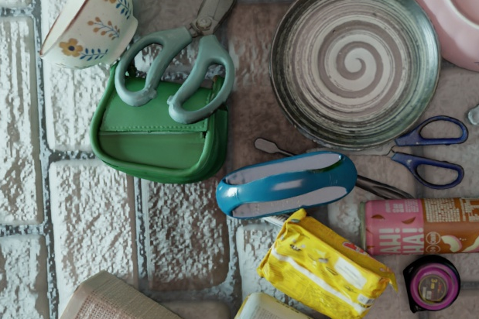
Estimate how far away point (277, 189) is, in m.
0.679
